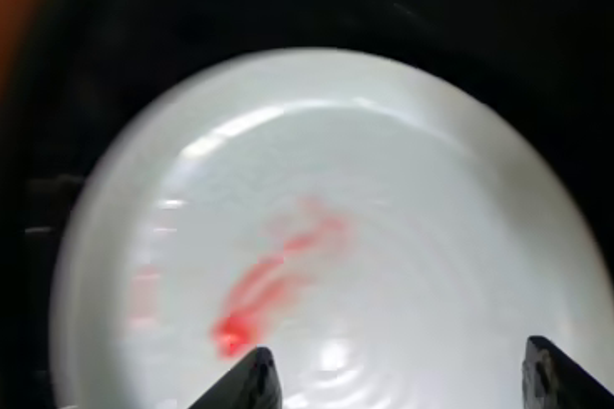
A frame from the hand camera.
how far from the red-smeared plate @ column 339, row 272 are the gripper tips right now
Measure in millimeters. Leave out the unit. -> 82
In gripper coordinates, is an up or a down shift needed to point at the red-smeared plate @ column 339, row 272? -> down
